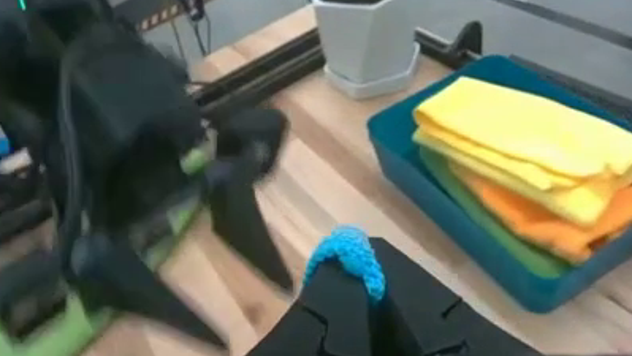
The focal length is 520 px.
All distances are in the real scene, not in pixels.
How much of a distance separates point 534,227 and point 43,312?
1.237 ft

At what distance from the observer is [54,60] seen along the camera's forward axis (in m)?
0.251

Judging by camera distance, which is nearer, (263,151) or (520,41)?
(263,151)

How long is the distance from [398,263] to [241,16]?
288.3 cm

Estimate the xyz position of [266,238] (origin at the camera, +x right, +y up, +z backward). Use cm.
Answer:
(-2.7, -3.3, -28.6)

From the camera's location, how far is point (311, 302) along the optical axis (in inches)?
2.92

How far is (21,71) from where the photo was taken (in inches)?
9.33

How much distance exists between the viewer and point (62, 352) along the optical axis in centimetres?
48.5

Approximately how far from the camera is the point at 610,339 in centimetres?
40.8

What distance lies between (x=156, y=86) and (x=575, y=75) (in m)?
2.080

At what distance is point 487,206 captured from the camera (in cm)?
48.2

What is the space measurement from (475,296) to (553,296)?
0.069 meters

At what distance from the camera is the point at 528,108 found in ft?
1.629

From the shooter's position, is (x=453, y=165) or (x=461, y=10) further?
(x=461, y=10)

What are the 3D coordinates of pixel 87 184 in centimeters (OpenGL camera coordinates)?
(-11.3, -0.3, -25.2)

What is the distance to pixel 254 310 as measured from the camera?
1.605 ft

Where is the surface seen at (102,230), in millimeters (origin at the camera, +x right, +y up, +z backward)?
(-104, -25, -247)

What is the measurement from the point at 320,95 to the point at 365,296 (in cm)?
64.2

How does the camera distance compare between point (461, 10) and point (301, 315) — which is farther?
point (461, 10)

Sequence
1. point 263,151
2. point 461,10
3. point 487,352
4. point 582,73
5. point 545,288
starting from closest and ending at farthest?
point 487,352 < point 263,151 < point 545,288 < point 582,73 < point 461,10

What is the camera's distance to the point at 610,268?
1.431ft

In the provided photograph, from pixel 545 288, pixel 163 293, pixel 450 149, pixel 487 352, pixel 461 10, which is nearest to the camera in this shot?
pixel 487 352

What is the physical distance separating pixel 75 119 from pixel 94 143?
0.052 ft
